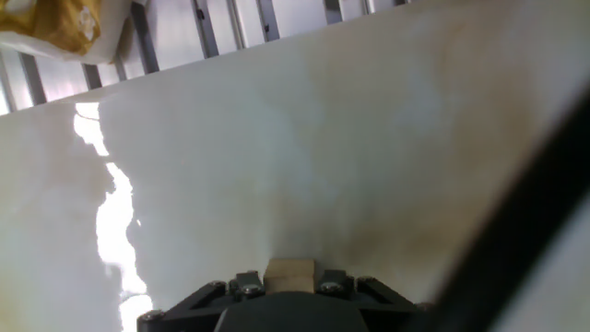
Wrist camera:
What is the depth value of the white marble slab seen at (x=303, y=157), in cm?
26.6

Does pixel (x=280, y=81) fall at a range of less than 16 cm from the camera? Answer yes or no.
No.

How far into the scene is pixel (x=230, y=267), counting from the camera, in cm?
28.0

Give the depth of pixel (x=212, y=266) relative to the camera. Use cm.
28.1

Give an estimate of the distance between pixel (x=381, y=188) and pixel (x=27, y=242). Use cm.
24.3

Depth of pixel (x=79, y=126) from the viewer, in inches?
10.8

